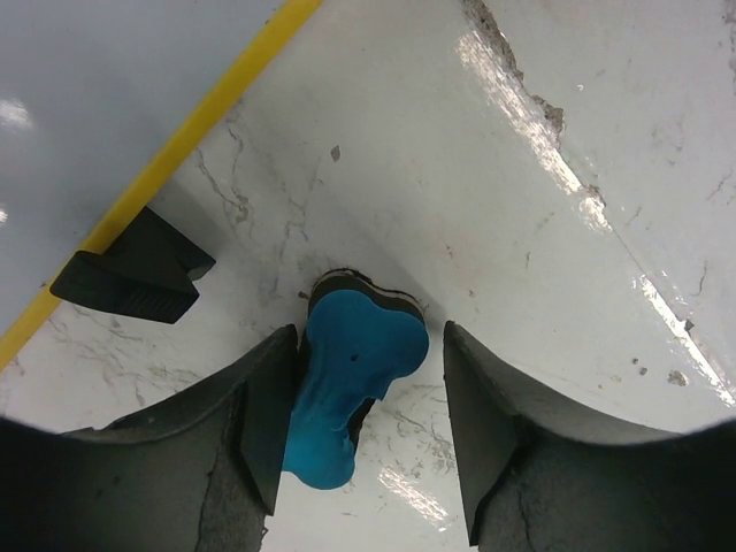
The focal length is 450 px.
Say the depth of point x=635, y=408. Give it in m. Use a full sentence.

The distance between the lens and point x=635, y=408 is 0.172 metres.

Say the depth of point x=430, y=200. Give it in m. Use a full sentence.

The distance between the lens and point x=430, y=200 is 0.138 metres.

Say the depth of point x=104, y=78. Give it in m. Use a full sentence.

The distance between the lens and point x=104, y=78 is 0.122 metres.

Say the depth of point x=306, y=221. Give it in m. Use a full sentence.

The distance between the lens and point x=306, y=221 is 0.139 metres.

